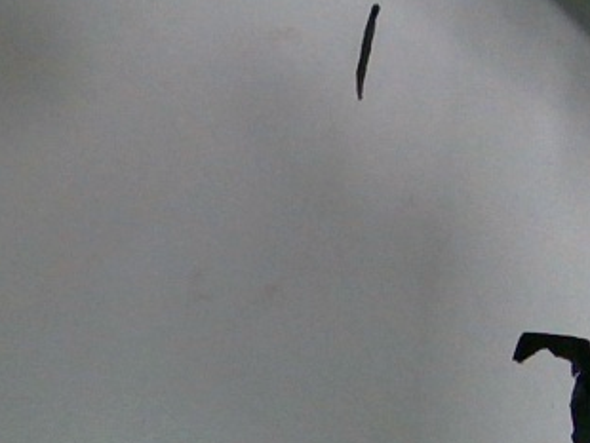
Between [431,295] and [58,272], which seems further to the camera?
[431,295]

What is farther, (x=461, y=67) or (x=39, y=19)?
(x=461, y=67)

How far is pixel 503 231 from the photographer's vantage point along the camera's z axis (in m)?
0.215

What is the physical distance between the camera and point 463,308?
200 mm

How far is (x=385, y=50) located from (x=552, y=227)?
97mm

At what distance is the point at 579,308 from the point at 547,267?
0.096 ft

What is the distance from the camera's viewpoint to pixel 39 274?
0.106 meters

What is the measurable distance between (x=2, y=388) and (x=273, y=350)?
56 millimetres

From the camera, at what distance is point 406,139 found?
0.179m

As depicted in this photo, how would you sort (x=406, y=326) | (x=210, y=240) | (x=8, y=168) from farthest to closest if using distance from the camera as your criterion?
(x=406, y=326) > (x=210, y=240) > (x=8, y=168)

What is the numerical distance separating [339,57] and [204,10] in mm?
38

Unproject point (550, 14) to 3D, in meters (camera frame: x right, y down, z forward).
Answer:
(0.075, -0.062, 0.237)

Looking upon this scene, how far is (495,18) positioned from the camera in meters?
0.211

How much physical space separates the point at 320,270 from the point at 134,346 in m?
0.048

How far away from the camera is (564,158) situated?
9.68 inches

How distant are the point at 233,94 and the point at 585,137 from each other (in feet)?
0.528

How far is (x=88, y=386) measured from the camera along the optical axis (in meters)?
0.113

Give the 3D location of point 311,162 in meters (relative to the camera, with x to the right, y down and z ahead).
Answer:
(0.003, -0.012, 0.152)

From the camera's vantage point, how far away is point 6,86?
0.102 m

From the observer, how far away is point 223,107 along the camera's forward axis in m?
0.133

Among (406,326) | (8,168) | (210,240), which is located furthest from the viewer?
(406,326)

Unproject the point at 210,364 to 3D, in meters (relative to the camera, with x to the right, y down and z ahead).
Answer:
(-0.015, 0.025, 0.132)

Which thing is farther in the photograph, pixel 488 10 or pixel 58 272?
pixel 488 10
